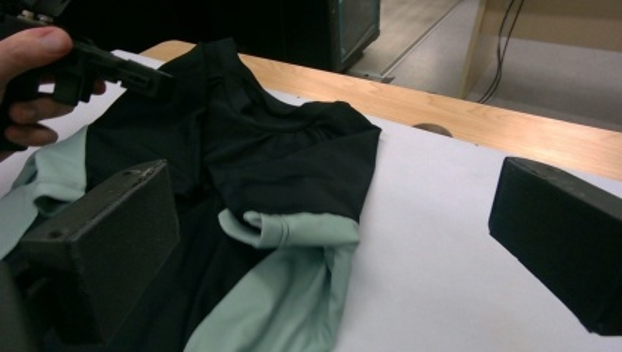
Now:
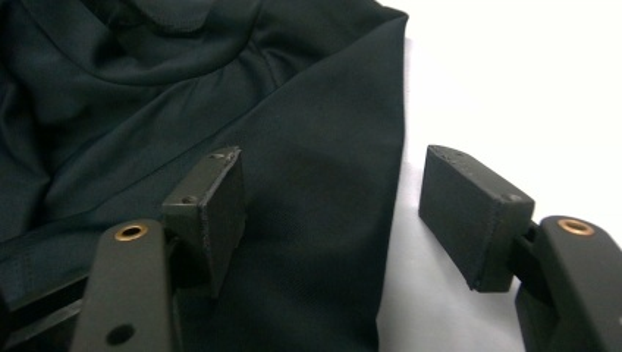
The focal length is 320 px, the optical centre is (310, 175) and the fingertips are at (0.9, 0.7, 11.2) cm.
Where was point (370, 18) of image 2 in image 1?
[366, 126]
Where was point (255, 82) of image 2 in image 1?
[312, 140]
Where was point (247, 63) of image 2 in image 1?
[308, 132]
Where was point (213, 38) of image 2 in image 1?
[295, 119]
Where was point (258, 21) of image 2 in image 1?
[320, 117]
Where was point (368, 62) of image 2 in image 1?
[364, 141]
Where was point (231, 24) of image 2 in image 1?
[306, 115]
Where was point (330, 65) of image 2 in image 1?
[348, 138]
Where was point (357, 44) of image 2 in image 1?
[360, 134]
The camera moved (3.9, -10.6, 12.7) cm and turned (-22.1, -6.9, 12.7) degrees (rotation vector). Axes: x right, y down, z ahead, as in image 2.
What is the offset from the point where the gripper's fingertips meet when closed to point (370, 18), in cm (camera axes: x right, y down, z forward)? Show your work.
Match in image 1: (366, 126)
Lens distortion: small
Without the rotation = (366, 126) rotated by (22.1, 6.9, -12.7) degrees = (389, -38)
Disparity in y = -38 - 18 = -56 px
Pixels from centre = -38 - 175 = -213 px
Depth = (focal length * move down - pixels from centre * move ahead) / disparity = (320 * (-10.6) - (-213) * 12.7) / (-56) = (-3392 - (-2705.1)) / (-56) = -686.9 / (-56) = 12.3 cm
Right of the camera = (x - centre x) * depth / focal length = (370 - 310) * 12.3 / 320 = 2.3 cm
Down from the camera = (y - centre y) * depth / focal length = (18 - 175) * 12.3 / 320 = -6.0 cm
From the fingertips = (right, down, depth) - fingertips = (2.3, -6.0, 12.3) - (0.9, 0.7, 11.2) = (1.4, -6.7, 1.1) cm
Is that point where the fingertips would close? no
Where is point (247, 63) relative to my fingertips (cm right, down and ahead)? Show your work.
Match in image 1: (308, 132)
Lens distortion: small
Without the rotation = (308, 132) rotated by (22.1, 6.9, -12.7) degrees = (323, -10)
Disparity in x = 323 - 247 = 76 px
Pixels from centre = 323 - 310 = 13 px
Depth = (focal length * move right - pixels from centre * move ahead) / disparity = (320 * 3.9 - 13 * 12.7) / 76 = (1248 - 165.1) / 76 = 1082.9 / 76 = 14.2 cm
Right of the camera = (x - centre x) * depth / focal length = (247 - 310) * 14.2 / 320 = -2.8 cm
Down from the camera = (y - centre y) * depth / focal length = (63 - 175) * 14.2 / 320 = -5.0 cm
From the fingertips = (right, down, depth) - fingertips = (-2.8, -5.0, 14.2) - (0.9, 0.7, 11.2) = (-3.7, -5.7, 3.0) cm
Is that point where the fingertips would close? no
